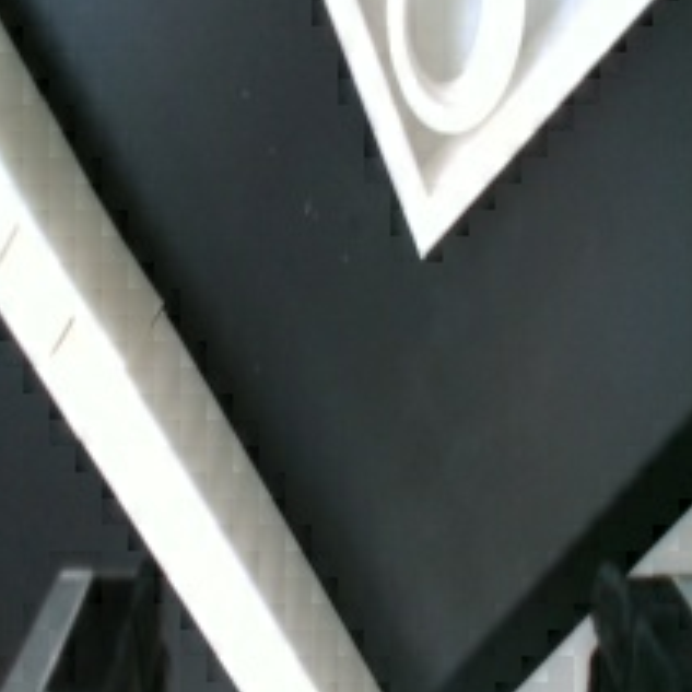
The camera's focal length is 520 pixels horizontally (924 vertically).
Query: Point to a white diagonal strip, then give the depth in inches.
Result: 136,401, 5.9 in
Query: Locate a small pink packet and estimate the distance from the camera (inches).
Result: The camera can't see the small pink packet from here.
